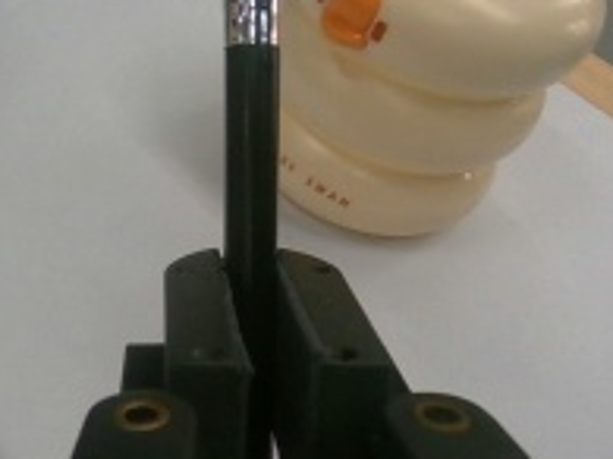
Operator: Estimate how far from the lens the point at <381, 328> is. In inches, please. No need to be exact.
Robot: 10 in
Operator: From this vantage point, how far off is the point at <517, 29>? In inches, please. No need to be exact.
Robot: 8 in
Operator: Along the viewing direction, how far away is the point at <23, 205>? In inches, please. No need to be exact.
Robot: 9 in
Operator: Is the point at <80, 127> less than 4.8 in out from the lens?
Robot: no
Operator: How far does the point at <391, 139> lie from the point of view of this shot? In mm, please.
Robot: 232 mm
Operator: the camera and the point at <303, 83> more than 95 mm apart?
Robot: yes
